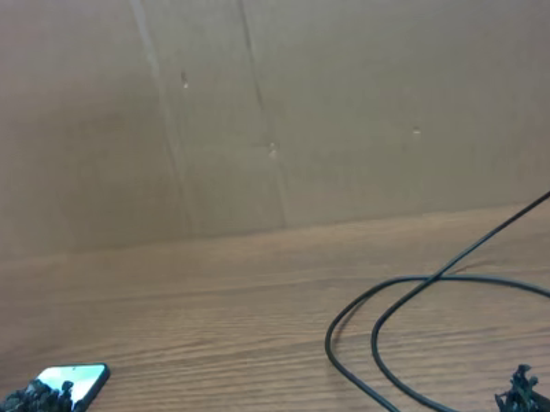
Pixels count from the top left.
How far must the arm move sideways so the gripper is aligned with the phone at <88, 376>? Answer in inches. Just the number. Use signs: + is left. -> 7.5
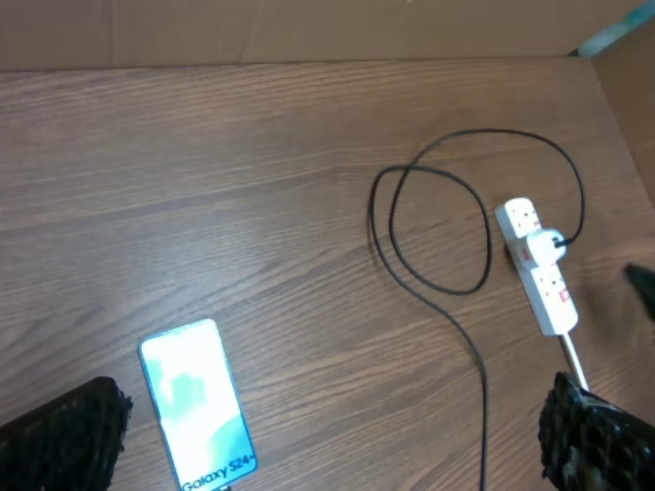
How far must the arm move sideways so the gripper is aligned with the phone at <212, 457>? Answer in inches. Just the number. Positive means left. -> 4.9
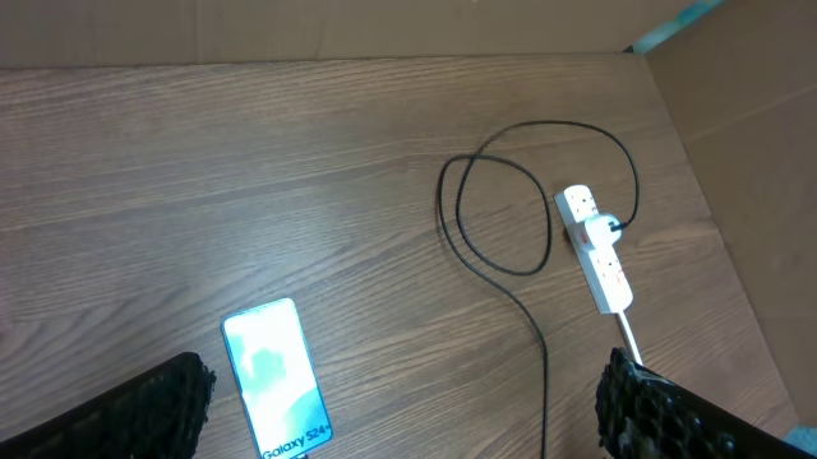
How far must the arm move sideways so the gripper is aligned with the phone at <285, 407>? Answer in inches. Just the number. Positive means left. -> 5.1
